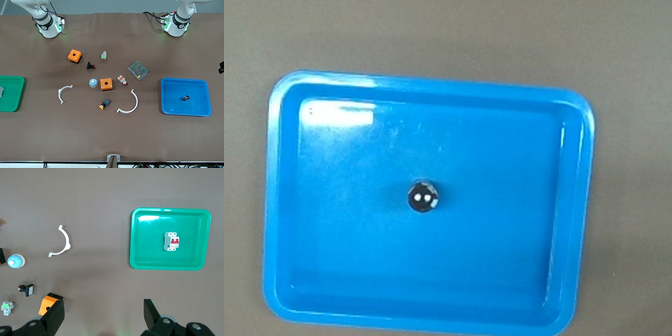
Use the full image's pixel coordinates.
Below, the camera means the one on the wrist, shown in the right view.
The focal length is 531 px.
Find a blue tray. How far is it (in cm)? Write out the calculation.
Location: (287, 279)
Opposite edges: (265, 194), (585, 216)
Size in pixels = sqrt((585 - 265)^2 + (216 - 194)^2) = 321 px
Physical size ≈ 33.3 cm
Depth = focal length * physical size / size in pixels = 531 * 33.3 / 321 = 55.1 cm
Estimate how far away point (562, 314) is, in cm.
56.4
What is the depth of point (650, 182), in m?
0.579
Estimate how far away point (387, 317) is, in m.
0.567
